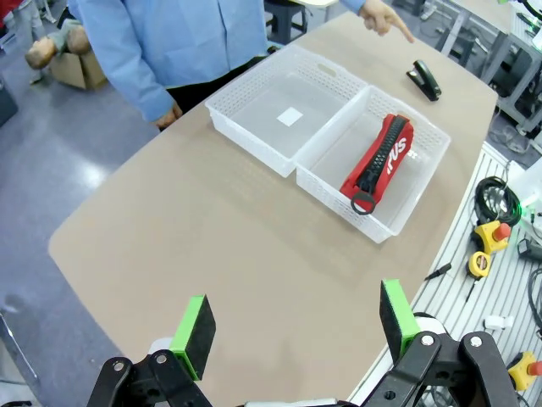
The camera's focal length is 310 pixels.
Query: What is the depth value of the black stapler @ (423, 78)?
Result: The black stapler @ (423, 78) sits about 71.5 cm away.
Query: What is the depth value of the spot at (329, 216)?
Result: The spot at (329, 216) sits about 55.6 cm away.
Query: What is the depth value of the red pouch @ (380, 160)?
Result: The red pouch @ (380, 160) sits about 49.6 cm away.
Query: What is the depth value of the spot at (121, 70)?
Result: The spot at (121, 70) sits about 58.5 cm away.
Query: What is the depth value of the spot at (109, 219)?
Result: The spot at (109, 219) sits about 53.0 cm away.
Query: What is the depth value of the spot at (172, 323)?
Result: The spot at (172, 323) sits about 45.6 cm away.
